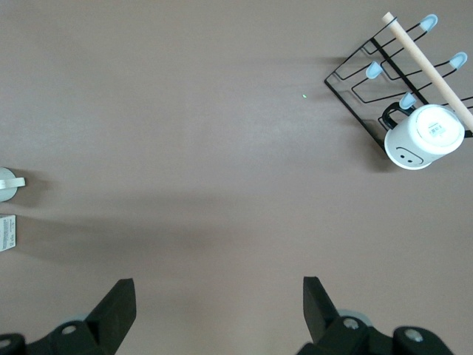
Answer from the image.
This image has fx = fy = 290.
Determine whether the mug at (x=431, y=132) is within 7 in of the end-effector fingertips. no
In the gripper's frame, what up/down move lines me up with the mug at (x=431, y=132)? up 3.9 in
